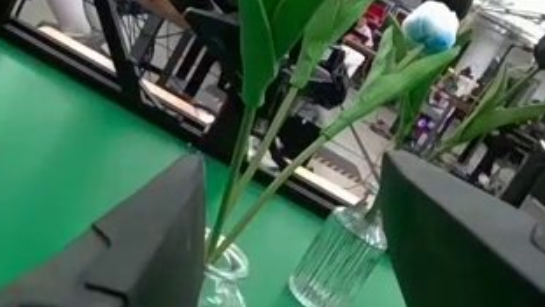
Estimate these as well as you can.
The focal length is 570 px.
[INFO] point <195, 132> depth beyond point <79, 151>: 19.0 cm.
[INFO] point <304, 295> ↔ point <363, 248> distance: 7.4 cm.
[INFO] estimated 3D distance, point <311, 235> to point <21, 192>: 36.2 cm.
[INFO] lens-to-point <304, 295> distance: 54.8 cm.
[INFO] which farther point <21, 192> or point <363, 248>: Point <363, 248>.
[INFO] distance between point <79, 151> and point <228, 148>: 23.7 cm.
